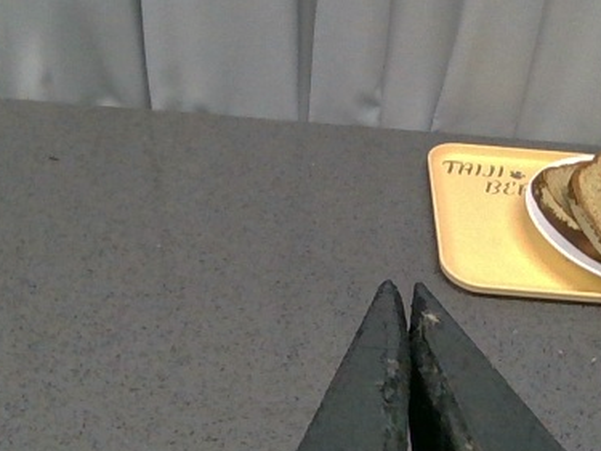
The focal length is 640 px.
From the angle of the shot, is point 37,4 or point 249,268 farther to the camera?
point 37,4

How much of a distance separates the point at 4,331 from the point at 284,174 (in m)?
0.297

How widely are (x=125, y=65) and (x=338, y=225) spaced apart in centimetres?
33.5

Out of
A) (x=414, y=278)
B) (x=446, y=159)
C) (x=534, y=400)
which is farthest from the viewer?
(x=446, y=159)

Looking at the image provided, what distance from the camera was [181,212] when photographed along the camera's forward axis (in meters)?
0.597

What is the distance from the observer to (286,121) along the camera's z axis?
750 mm

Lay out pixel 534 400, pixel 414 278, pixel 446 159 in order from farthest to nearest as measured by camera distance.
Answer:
pixel 446 159 > pixel 414 278 > pixel 534 400

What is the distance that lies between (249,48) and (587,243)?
15.84 inches

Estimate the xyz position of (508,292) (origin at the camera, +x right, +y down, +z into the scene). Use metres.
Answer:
(0.167, 0.054, 0.509)

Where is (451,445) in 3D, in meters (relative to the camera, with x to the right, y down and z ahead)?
(0.017, 0.024, 0.071)

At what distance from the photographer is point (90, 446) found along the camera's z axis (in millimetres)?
399

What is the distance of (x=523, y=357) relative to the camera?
464mm

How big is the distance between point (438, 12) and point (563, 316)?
1.123 feet

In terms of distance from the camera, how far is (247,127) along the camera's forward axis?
73.7cm

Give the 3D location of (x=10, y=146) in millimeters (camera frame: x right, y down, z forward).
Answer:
(-307, -84, 688)

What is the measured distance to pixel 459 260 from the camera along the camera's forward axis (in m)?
0.543

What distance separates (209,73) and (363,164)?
206mm

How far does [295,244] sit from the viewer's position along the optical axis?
564mm

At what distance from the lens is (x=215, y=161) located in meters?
0.674

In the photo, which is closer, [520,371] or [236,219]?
[520,371]

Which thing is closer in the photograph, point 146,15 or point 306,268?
point 306,268

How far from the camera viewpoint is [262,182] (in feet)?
2.114

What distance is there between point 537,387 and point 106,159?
0.468 metres
